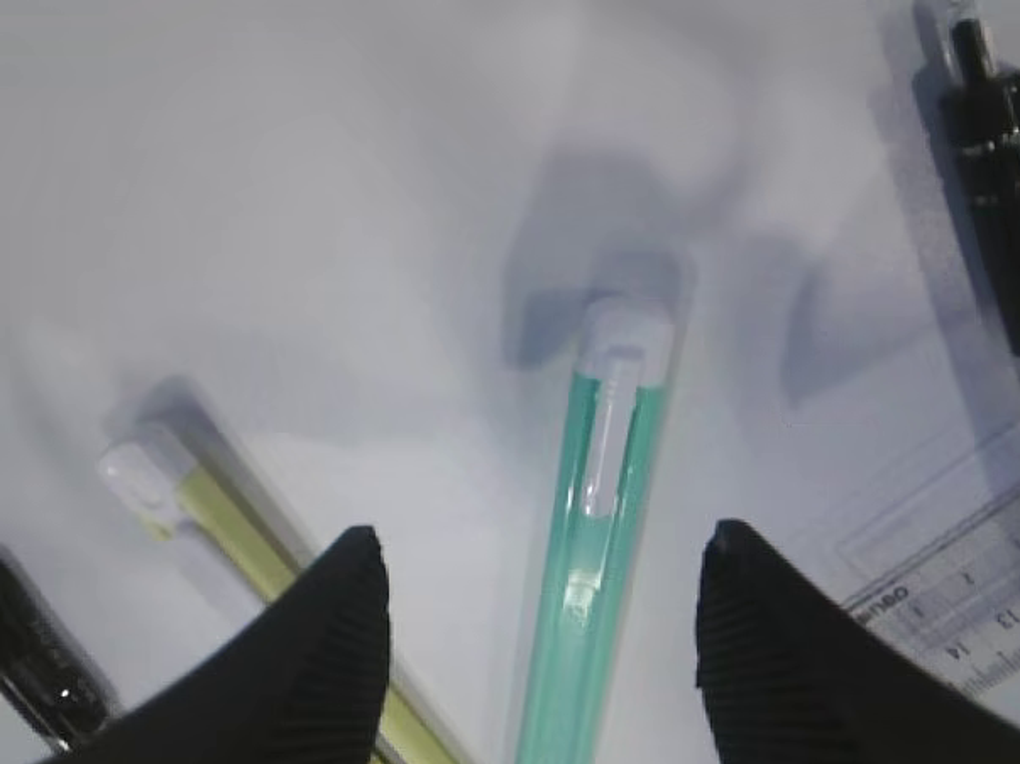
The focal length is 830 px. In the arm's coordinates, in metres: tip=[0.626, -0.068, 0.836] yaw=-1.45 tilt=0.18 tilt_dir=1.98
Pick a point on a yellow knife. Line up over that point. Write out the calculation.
Yellow knife: at (239, 516)
Spot straight below the gripper: (561, 448)
Gap right in the picture ≈ -0.063 m
Gap up in the picture ≈ -0.024 m
Picture right, in the arm's axes = (cos(yaw), sin(yaw)) = (cos(-1.45), sin(-1.45)) = (0.121, -0.993)
Picture up, in the arm's axes = (-sin(yaw), cos(yaw)) = (0.993, 0.121)
Move = gap right * picture right + gap up * picture up = -0.063 * (0.121, -0.993) + (-0.024) * (0.993, 0.121) = (-0.031, 0.060) m
Goal = tip + move = (0.626, -0.068) + (-0.031, 0.060) = (0.595, -0.008) m
Length of the move = sqrt((-0.031)^2 + 0.060^2) = 0.068 m
Lined up before the move (within 0.02 m)? 0.068 >= 0.02, so no
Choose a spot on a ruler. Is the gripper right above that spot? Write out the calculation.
Ruler: at (981, 592)
Spot straight below the gripper: (561, 448)
Gap right in the picture ≈ 0.074 m
Gap up in the picture ≈ -0.021 m
Picture right, in the arm's axes = (cos(yaw), sin(yaw)) = (cos(-1.45), sin(-1.45)) = (0.121, -0.993)
Picture up, in the arm's axes = (-sin(yaw), cos(yaw)) = (0.993, 0.121)
Move = gap right * picture right + gap up * picture up = 0.074 * (0.121, -0.993) + (-0.021) * (0.993, 0.121) = (-0.012, -0.076) m
Goal = tip + move = (0.626, -0.068) + (-0.012, -0.076) = (0.614, -0.144) m
Length of the move = sqrt((-0.012)^2 + (-0.076)^2) = 0.077 m
Lined up (within 0.02 m)? 0.077 >= 0.02, so no
